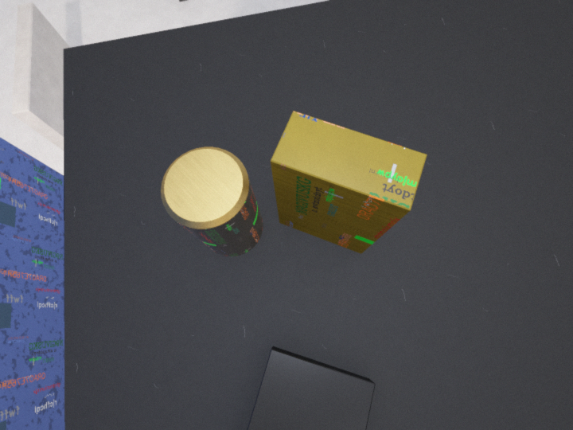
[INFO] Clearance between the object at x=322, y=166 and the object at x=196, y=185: 2 centimeters
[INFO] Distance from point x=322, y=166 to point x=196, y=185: 9 centimeters
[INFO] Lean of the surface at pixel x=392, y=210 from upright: 0 degrees
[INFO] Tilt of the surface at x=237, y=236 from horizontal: 90 degrees
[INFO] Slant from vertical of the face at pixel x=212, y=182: 90 degrees
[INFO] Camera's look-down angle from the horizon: 73 degrees
